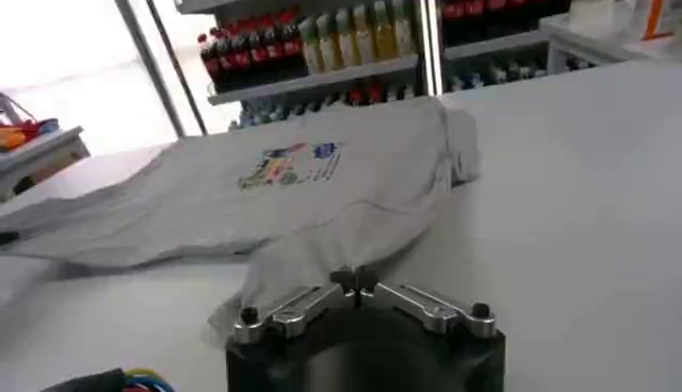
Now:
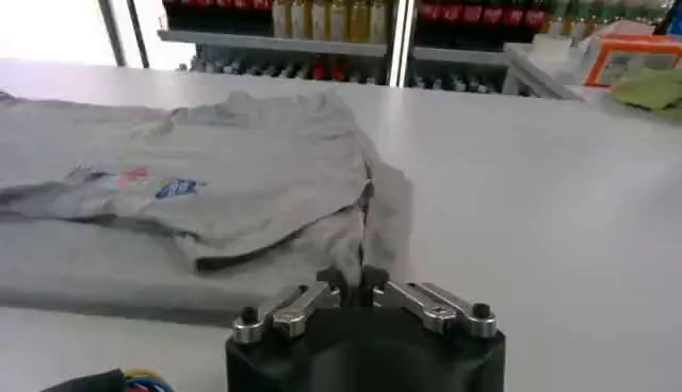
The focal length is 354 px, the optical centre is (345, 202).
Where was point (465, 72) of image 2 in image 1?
[502, 59]
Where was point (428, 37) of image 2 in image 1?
[458, 36]
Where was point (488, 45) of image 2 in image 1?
[521, 26]
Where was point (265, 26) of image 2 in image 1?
[300, 67]
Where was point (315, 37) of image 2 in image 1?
[347, 65]
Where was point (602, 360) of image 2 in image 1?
out of view
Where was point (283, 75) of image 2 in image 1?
[324, 106]
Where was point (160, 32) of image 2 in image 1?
[210, 98]
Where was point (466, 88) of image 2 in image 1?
[507, 75]
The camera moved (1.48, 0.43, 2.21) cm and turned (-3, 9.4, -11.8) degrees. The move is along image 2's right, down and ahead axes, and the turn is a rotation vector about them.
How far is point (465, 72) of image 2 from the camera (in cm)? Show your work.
In image 1: (502, 59)
Lens distortion: small
Without the rotation = (502, 59) rotated by (3, -9.4, 11.8) degrees = (465, 75)
Disparity in y = 75 - 72 = 3 px, too small to triangulate
Estimated depth ≈ 148.3 cm
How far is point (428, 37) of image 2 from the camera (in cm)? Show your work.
In image 1: (458, 36)
Lens distortion: small
Without the rotation = (458, 36) rotated by (3, -9.4, 11.8) degrees = (431, 42)
Disparity in y = 42 - 37 = 5 px, too small to triangulate
Estimated depth ≈ 128.6 cm
